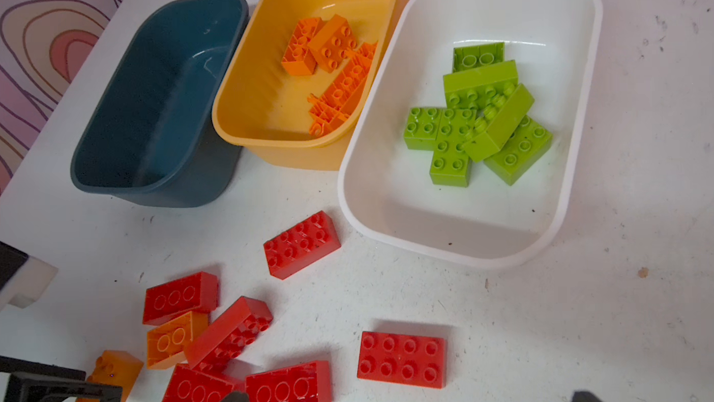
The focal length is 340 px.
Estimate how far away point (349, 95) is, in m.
0.353
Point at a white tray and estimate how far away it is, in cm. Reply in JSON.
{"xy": [486, 224], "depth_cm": 28.5}
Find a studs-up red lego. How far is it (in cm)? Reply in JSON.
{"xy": [405, 360], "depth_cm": 24.8}
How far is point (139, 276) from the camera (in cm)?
36.7
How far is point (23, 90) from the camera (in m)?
0.543
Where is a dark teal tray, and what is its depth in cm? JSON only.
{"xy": [151, 156], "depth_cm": 42.5}
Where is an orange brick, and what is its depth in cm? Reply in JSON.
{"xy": [117, 366], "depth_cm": 30.9}
